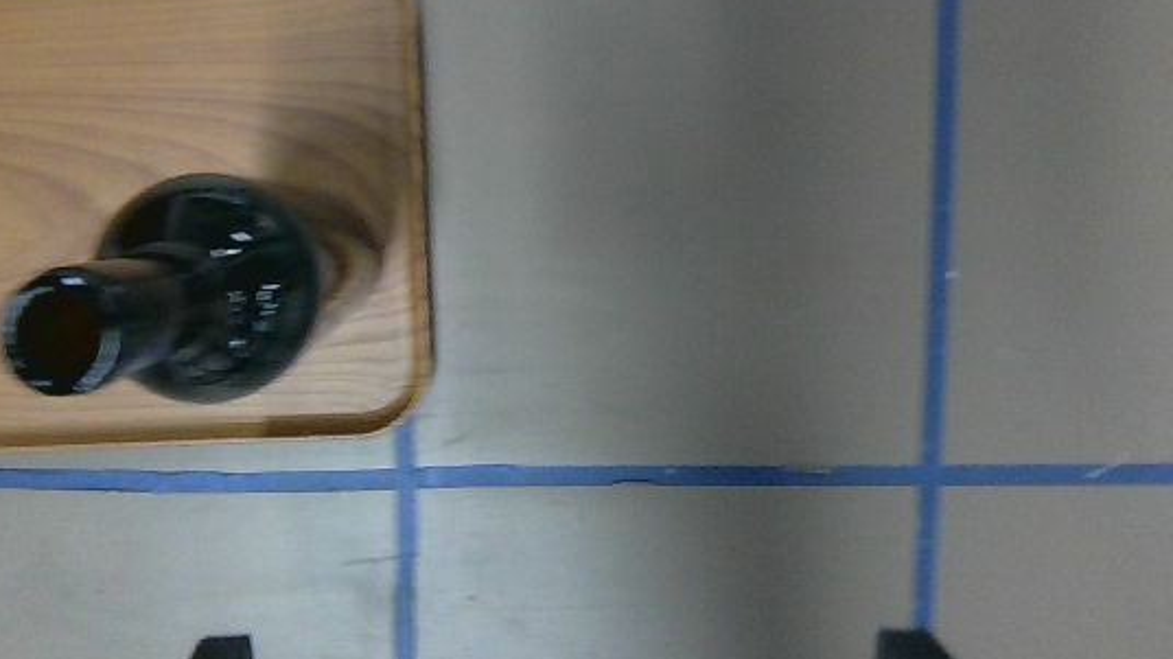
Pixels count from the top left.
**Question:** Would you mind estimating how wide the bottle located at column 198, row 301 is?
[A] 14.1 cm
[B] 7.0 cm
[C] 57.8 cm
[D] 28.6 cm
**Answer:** B

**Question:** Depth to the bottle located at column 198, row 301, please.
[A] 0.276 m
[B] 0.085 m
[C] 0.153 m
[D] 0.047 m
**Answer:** A

